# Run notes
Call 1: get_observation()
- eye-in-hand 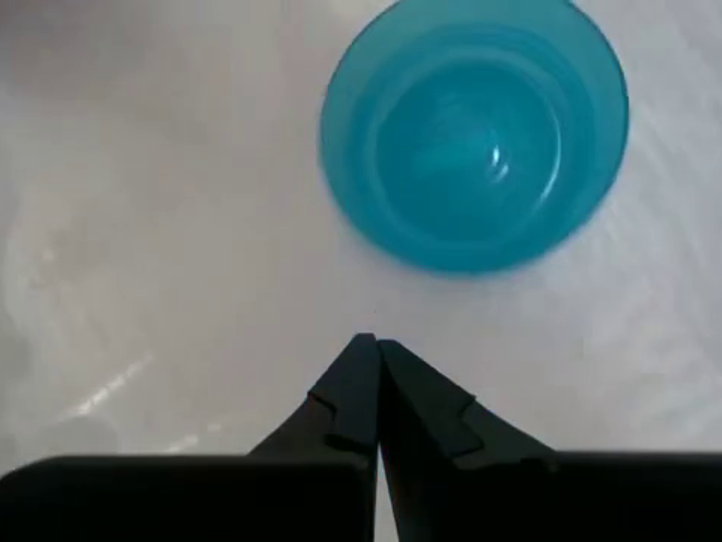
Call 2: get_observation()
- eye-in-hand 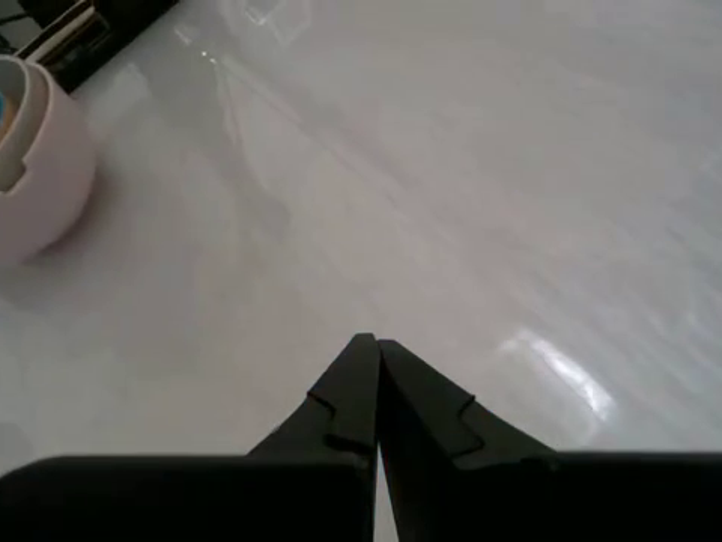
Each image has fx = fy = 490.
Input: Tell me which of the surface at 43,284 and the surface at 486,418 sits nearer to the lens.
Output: the surface at 486,418
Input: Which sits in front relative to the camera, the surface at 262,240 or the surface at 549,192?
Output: the surface at 549,192
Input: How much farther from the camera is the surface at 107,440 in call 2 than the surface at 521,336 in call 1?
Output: 0.092 meters
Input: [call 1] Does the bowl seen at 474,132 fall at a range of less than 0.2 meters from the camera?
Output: no
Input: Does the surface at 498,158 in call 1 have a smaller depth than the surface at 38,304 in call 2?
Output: yes
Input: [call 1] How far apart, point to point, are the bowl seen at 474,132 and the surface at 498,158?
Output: around 0.017 meters
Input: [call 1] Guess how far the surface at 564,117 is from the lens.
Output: around 0.232 meters
